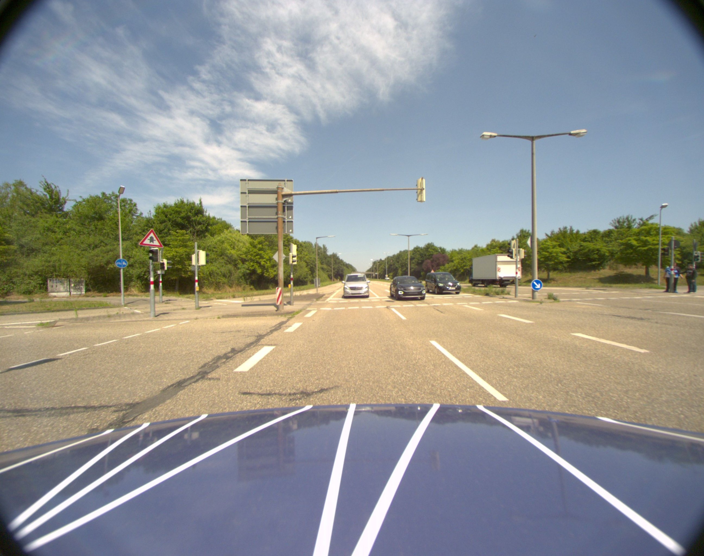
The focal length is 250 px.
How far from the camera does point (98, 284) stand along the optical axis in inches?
841

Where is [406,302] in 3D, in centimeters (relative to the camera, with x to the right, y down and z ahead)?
(332, 136, 1554)

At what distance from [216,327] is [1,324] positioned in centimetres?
1053

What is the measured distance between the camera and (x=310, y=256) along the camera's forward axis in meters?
52.6

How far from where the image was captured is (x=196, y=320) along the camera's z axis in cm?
1027

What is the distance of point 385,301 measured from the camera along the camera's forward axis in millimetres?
16540

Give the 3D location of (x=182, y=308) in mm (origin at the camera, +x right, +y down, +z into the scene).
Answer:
(-10426, 1712, 15039)

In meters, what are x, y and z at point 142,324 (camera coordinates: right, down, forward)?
(-8.33, 1.72, 9.77)

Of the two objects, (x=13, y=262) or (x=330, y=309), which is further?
(x=13, y=262)

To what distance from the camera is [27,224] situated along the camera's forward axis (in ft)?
78.9

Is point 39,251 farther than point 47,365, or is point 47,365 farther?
point 39,251

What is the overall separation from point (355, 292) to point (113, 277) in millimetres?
22365

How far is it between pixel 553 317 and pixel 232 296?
2184 cm

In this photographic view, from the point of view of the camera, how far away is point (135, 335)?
7750 mm

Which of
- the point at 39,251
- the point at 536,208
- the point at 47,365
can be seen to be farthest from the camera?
the point at 39,251

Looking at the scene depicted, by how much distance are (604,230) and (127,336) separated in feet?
182

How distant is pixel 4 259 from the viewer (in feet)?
62.8

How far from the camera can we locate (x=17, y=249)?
20.0 metres

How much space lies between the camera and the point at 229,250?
3274cm

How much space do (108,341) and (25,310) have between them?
14371 millimetres

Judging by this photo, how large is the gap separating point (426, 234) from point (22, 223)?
4936 centimetres

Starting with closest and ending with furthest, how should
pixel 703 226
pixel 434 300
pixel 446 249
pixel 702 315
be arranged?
pixel 702 315
pixel 434 300
pixel 703 226
pixel 446 249
